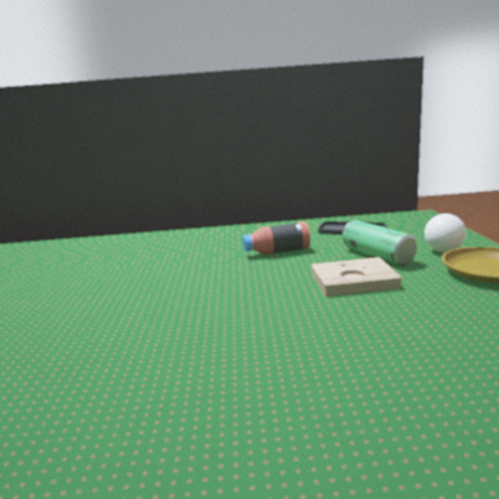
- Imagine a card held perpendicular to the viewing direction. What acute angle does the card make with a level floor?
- 72°
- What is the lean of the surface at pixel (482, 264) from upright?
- 89°
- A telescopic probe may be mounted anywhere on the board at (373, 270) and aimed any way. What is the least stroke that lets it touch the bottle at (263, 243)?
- 11 cm
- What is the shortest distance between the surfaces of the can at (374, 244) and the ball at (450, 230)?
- 4 cm
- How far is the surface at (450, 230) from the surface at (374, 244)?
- 13 cm
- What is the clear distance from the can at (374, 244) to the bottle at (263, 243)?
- 6 cm
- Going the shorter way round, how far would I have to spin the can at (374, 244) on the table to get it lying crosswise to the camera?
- 61°
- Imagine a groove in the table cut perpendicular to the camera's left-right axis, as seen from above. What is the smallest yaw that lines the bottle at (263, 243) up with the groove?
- 78°
